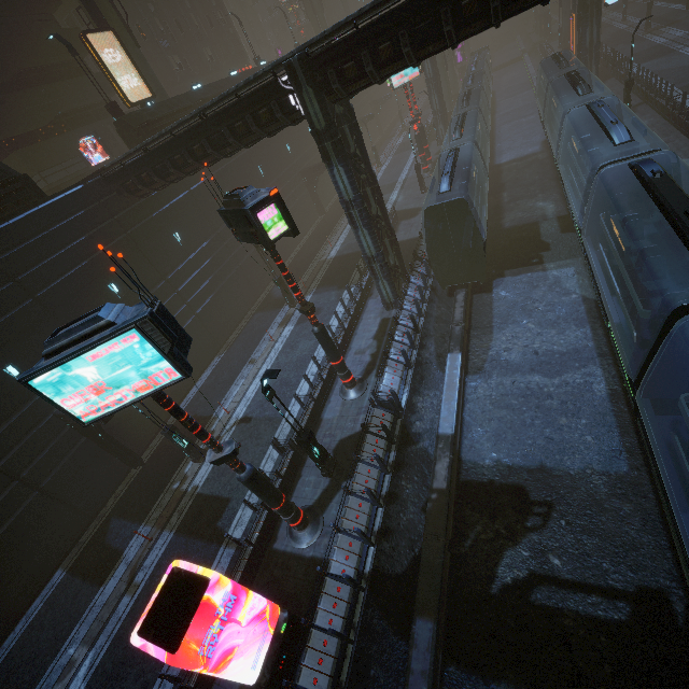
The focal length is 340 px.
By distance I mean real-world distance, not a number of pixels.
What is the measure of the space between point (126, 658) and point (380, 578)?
352 inches

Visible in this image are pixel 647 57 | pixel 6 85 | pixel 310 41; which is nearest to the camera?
pixel 310 41

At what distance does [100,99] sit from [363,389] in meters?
35.6

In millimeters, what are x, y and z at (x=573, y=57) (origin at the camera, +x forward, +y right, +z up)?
(41062, 27268, 34197)

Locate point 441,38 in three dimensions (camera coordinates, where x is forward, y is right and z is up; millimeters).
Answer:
(11250, 3182, 10002)

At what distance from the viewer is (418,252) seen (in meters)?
21.9

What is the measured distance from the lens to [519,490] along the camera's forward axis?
37.2 ft

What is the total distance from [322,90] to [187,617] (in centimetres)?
1625

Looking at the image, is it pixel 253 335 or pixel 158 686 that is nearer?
pixel 158 686

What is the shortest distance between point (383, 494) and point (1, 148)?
34.5 m

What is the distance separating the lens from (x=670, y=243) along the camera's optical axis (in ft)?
35.1

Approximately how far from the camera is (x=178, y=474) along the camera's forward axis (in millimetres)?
16828

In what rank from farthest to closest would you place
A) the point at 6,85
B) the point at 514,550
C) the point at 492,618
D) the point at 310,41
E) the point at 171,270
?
the point at 6,85 → the point at 171,270 → the point at 310,41 → the point at 514,550 → the point at 492,618

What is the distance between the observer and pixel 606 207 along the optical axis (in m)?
13.2

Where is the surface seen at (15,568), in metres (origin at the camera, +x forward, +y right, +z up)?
(14.33, -13.68, -9.34)

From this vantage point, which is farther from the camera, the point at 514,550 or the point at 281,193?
the point at 281,193

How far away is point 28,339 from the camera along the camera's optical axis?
15359 millimetres

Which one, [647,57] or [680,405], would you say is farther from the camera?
[647,57]

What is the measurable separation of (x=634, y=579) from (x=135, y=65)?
114 feet

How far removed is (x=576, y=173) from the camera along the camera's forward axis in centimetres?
1859

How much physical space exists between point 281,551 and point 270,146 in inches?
1292

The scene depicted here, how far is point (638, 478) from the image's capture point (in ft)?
33.8

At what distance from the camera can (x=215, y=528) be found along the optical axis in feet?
44.9
